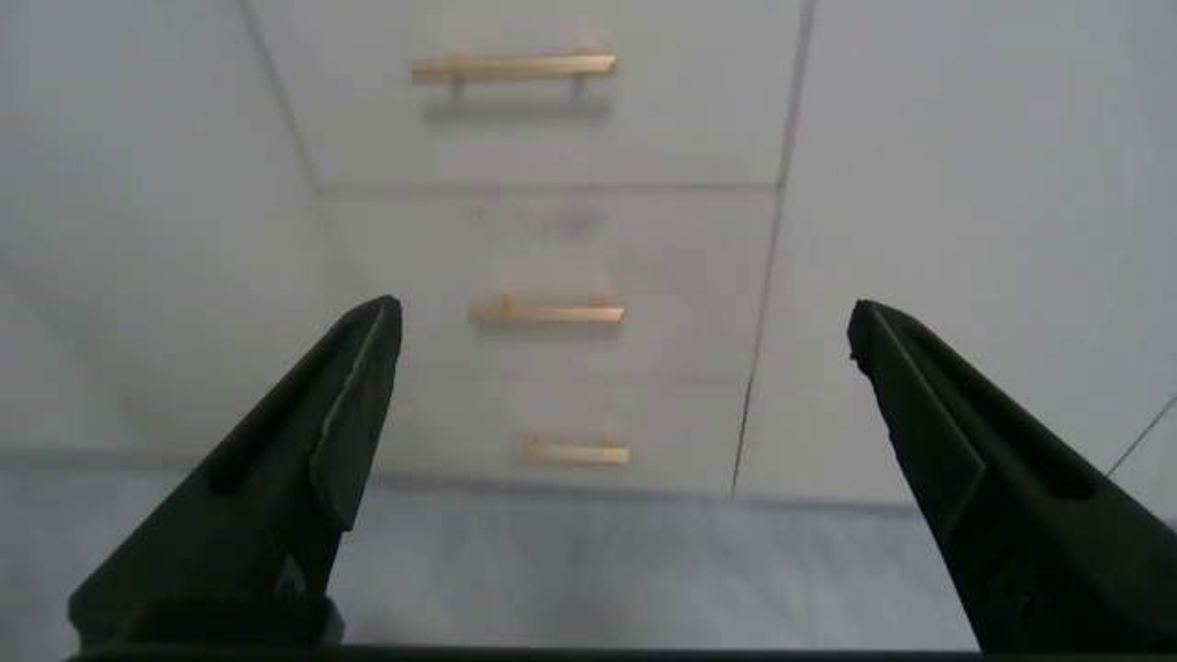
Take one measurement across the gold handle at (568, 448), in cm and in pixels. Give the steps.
True size ≈ 13.9 cm
Endpoints: (521, 447), (627, 450)
Size in the image = √((627 − 521)² + (450 − 447)²) = 106 px
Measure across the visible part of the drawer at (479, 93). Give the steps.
True size ≈ 39.0 cm
Endpoints: (285, 93), (788, 93)
Size in the image = 788 − 285 = 503 px
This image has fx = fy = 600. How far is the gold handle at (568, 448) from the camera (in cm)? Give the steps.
Distance from the camera = focal length × true size ÷ size in the image = 600 × 13.9 ÷ 106 = 78.7 cm
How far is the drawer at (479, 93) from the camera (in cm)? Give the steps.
Distance from the camera = focal length × true size ÷ size in the image = 600 × 39.0 ÷ 503 = 46.5 cm
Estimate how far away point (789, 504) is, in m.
0.80
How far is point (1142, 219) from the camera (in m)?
0.48
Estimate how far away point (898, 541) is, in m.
0.75
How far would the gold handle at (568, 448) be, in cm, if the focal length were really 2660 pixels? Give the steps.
Distance from the camera = focal length × true size ÷ size in the image = 2660 × 13.9 ÷ 106 = 348.8 cm
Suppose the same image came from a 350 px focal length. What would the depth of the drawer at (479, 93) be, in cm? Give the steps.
Distance from the camera = focal length × true size ÷ size in the image = 350 × 39.0 ÷ 503 = 27.1 cm
